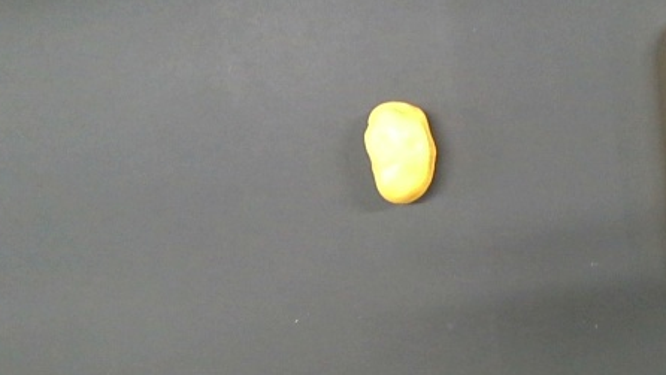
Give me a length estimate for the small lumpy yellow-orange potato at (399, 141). It's 9.3 centimetres long.
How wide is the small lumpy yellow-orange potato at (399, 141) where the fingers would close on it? Around 5.9 centimetres across.
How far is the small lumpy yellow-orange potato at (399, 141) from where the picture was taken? Maybe 51.5 centimetres.
